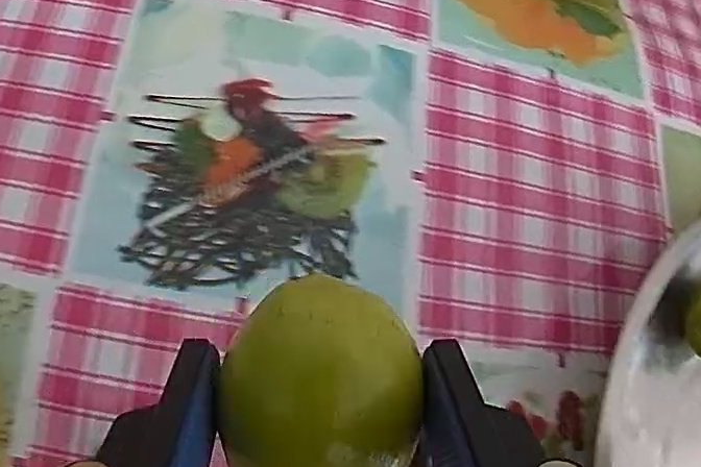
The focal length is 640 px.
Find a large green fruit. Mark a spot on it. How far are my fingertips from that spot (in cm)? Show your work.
Where the fingertips would meet: pixel (313, 361), depth ≈ 13.1 cm
Large green fruit: pixel (319, 383), depth ≈ 10.0 cm
Forward = object depth − fingertip depth = 10.0 − 13.1 = -3.1 cm
Right of the fingertips ≈ 0.1 cm
Down from the fingertips ≈ -0.4 cm
Straight-line distance = √(forward² + right² + down²) = √((-3.1)² + 0.1² + (-0.4)²) = 3.1 cm
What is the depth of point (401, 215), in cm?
23.7
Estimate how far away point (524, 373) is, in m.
0.224
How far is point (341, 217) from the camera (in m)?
0.231
